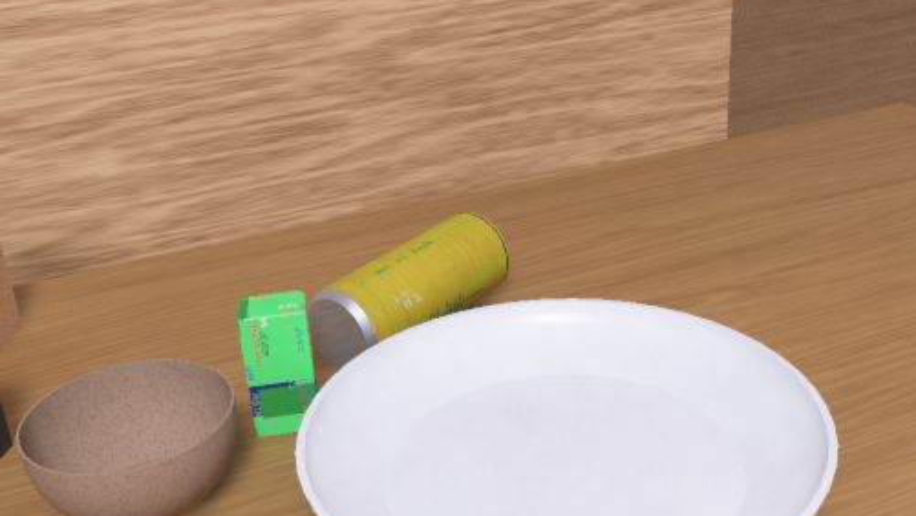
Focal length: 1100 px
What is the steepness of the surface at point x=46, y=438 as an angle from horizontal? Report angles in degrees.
Around 77°

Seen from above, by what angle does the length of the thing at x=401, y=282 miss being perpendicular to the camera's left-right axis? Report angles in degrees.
Around 39°

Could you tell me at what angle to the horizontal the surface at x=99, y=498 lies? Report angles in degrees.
Around 81°

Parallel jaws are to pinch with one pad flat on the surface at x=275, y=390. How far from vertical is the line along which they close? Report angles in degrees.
Around 90°

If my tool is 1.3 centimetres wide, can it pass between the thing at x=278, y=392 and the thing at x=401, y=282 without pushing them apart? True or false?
True

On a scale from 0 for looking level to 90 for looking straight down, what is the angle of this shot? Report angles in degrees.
Around 25°

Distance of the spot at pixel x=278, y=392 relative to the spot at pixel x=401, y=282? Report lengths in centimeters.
Around 10.0 centimetres

